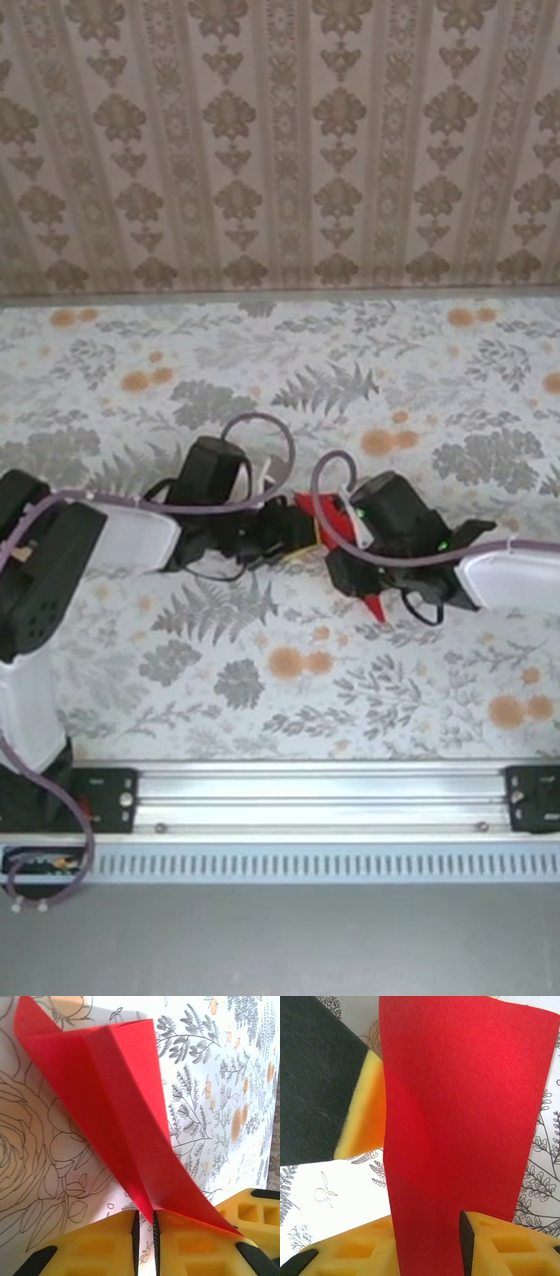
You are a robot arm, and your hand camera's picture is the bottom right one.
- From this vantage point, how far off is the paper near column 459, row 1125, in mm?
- 117 millimetres.
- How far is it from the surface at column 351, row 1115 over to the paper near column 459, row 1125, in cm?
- 6.2 centimetres.
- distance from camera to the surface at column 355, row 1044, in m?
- 0.066 metres.
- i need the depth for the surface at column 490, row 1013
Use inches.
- 4.7 inches.
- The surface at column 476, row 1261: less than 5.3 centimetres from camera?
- No.
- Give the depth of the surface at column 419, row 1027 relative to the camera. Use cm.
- 12.6 centimetres.
